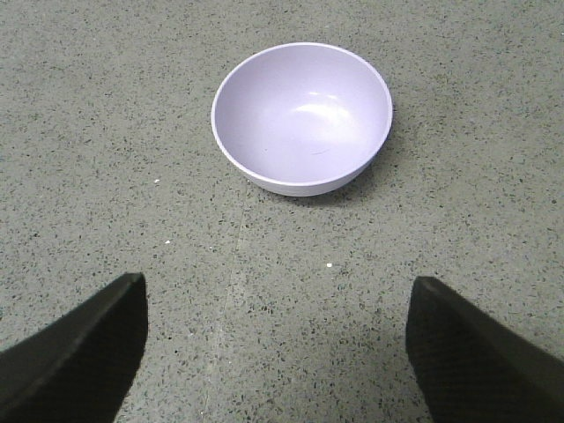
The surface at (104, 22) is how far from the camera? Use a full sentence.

The surface at (104, 22) lies at roughly 18.7 in from the camera.

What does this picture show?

An empty, pale bowl sits on a speckled surface, with two gripper fingers reaching in from the bottom corners.

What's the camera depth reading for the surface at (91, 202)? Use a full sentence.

From the viewpoint of this photo, the surface at (91, 202) is 14.4 in away.

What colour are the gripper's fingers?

The gripper's fingers are black.

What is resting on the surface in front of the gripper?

A bowl is resting on the surface in front of the gripper.

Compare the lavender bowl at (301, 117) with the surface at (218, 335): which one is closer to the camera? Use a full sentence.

Comparing the lavender bowl at (301, 117) with the surface at (218, 335), the nearer to the camera is the surface at (218, 335).

